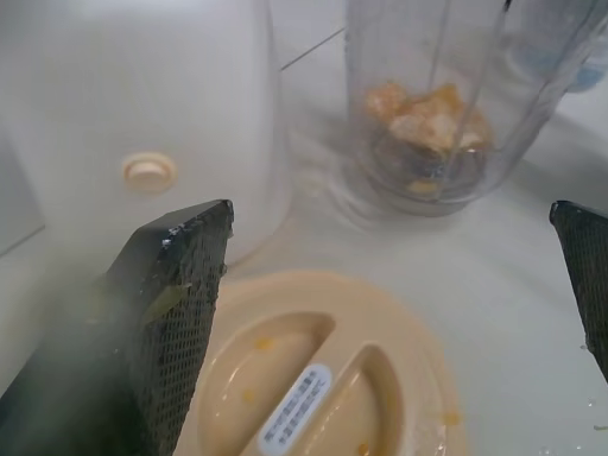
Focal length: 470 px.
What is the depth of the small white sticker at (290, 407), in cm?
17.2
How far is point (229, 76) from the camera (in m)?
0.181
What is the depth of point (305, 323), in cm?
20.7
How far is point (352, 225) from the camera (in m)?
0.272
